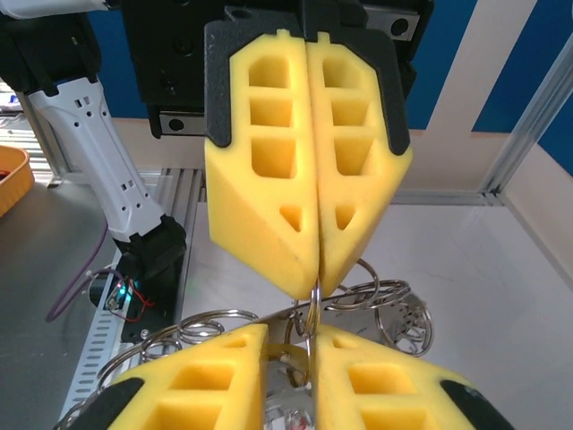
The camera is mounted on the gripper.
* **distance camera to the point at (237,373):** 7 cm
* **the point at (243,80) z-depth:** 8 cm
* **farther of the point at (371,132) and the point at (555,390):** the point at (555,390)
